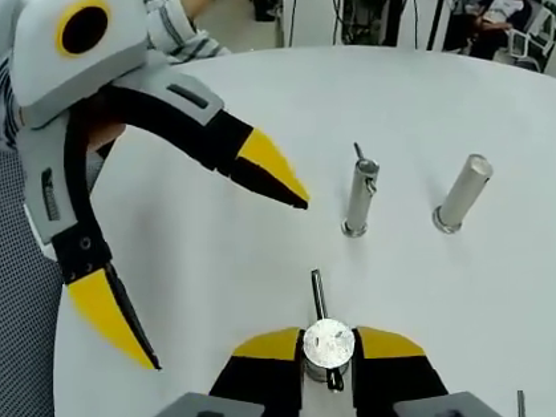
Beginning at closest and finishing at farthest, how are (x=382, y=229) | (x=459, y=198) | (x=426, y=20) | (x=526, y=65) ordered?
(x=459, y=198) → (x=382, y=229) → (x=426, y=20) → (x=526, y=65)

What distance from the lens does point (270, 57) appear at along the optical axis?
0.39 metres

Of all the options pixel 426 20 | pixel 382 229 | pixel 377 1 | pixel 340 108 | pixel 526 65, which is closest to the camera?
pixel 382 229

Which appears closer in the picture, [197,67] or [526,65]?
[197,67]

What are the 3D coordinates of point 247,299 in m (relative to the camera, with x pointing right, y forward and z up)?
(-0.020, 0.174, -0.058)

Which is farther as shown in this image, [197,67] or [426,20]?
[426,20]

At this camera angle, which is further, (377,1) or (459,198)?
(377,1)

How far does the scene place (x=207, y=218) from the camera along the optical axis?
21.6 cm

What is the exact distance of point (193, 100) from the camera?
14.1 cm

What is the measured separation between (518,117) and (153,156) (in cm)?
47.2

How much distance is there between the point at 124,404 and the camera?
0.13 meters

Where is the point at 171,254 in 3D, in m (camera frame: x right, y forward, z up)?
(-0.080, 0.199, -0.034)

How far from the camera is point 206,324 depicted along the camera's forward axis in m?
0.17

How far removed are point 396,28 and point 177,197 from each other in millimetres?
691

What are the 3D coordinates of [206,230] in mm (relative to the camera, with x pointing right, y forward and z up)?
(-55, 209, -17)

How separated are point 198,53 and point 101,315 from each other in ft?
2.50

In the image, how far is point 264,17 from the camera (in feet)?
9.32

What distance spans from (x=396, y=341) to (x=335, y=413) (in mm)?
77

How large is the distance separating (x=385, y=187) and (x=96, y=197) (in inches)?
10.89

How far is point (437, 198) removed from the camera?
206mm

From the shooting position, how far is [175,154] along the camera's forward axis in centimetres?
26.6

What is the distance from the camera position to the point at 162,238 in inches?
8.19

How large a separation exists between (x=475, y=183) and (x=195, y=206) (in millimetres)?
207
